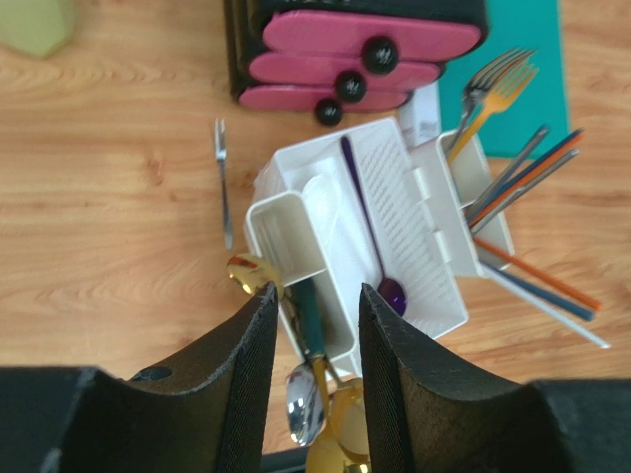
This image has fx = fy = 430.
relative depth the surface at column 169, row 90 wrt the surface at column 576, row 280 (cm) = -13.8
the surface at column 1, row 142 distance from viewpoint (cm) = 38.0
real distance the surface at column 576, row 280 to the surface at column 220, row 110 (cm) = 50.5
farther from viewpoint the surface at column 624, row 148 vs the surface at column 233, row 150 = surface at column 624, row 148
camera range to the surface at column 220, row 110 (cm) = 44.4
